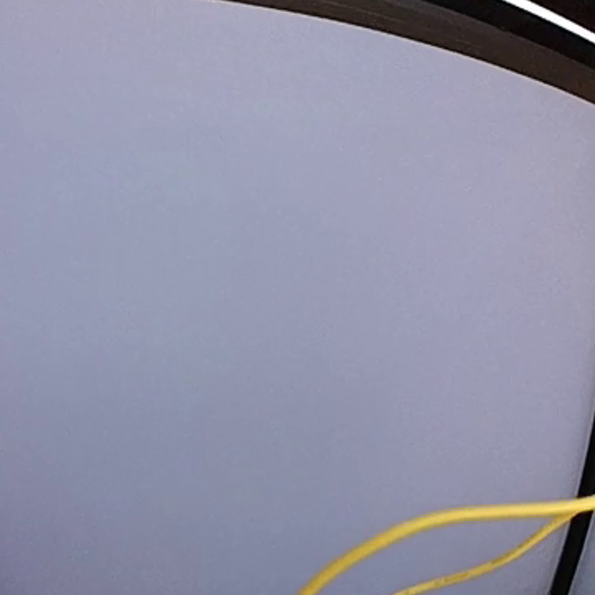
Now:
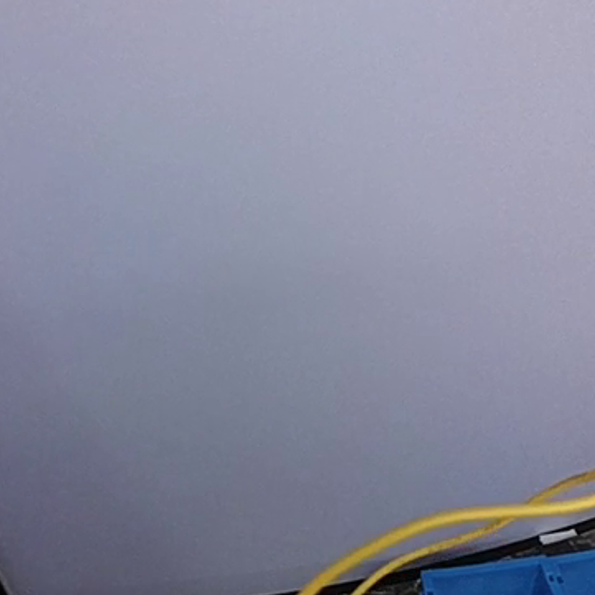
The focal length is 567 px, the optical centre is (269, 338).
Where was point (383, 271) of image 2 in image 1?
[256, 426]
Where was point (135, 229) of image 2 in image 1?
[50, 375]
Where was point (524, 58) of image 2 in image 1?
[392, 249]
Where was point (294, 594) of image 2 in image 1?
out of view
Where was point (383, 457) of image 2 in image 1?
[249, 584]
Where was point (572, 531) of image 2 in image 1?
out of view
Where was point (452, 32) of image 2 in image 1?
[333, 226]
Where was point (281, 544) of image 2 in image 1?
out of view
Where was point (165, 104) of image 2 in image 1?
[87, 269]
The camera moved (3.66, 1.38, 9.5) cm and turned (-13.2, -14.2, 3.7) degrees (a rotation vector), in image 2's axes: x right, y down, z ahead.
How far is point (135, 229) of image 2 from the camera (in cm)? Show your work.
Match in image 1: (50, 375)
Lens distortion: too large to triangulate
Depth ≈ 51.6 cm
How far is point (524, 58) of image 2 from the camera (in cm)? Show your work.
Match in image 1: (392, 249)
Lens distortion: too large to triangulate
Depth ≈ 49.4 cm
